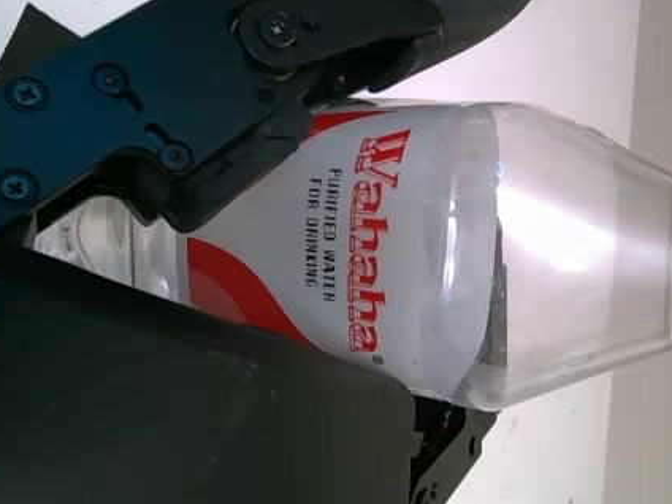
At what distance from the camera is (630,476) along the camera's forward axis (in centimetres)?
61.7

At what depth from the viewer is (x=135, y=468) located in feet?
0.198

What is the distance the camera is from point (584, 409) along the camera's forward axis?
57.7 centimetres

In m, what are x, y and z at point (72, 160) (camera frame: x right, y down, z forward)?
(-0.029, -0.010, 0.069)

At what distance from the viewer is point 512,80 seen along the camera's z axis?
434 mm

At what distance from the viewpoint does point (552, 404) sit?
19.97 inches

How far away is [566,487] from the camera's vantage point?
1.788 ft

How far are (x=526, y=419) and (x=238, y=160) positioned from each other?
43.9 cm

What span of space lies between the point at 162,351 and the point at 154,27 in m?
0.039

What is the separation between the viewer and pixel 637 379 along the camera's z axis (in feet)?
2.053

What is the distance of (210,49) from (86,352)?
0.131 ft

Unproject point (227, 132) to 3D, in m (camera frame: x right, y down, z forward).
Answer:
(-0.013, -0.015, 0.077)

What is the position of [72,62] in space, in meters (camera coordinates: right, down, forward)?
(-0.029, -0.021, 0.070)

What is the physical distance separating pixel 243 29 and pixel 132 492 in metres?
0.054

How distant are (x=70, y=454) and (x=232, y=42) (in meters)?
0.051

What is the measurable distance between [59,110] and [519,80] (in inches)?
16.58

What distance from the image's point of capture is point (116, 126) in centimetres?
7.2

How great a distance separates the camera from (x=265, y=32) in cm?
7.8
